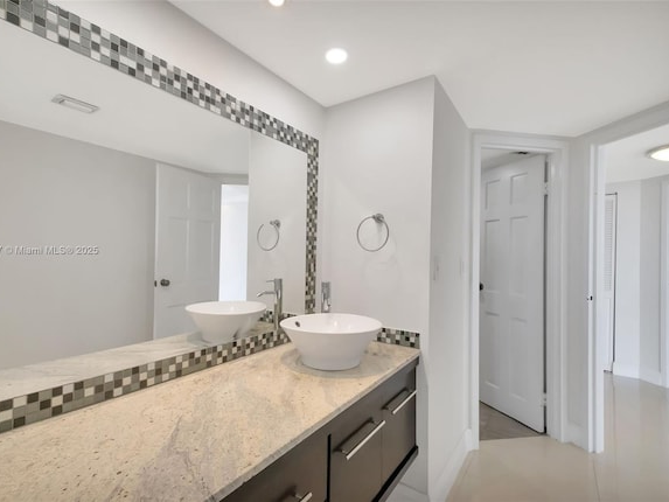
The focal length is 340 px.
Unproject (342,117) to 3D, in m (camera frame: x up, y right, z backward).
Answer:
(0.80, 0.05, -2.01)

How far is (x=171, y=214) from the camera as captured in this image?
4.21ft

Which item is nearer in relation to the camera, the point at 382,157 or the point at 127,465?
the point at 127,465

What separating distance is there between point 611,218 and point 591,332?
2291 mm

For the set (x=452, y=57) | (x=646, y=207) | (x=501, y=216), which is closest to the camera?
(x=452, y=57)

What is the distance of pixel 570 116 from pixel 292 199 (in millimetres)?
1848

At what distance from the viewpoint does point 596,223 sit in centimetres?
243

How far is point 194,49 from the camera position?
4.33 ft

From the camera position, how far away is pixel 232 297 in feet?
5.02

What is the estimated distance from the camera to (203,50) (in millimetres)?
1356

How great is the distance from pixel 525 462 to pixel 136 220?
8.83ft

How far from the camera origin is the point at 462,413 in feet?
7.63

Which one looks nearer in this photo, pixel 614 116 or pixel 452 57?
pixel 452 57

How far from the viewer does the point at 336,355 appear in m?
1.34

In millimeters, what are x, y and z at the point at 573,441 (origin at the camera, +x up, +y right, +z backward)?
(-1374, 1717, -2491)

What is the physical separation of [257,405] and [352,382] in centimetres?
38

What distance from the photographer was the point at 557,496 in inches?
76.4

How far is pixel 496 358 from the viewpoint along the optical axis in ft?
9.76

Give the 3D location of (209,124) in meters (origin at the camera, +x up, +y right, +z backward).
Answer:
(0.53, -0.53, -1.40)

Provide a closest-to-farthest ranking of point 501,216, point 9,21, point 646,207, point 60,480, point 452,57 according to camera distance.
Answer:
point 60,480, point 9,21, point 452,57, point 501,216, point 646,207

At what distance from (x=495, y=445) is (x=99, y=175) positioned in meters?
2.87

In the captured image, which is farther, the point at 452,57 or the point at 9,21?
the point at 452,57

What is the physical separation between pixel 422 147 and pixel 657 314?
372cm
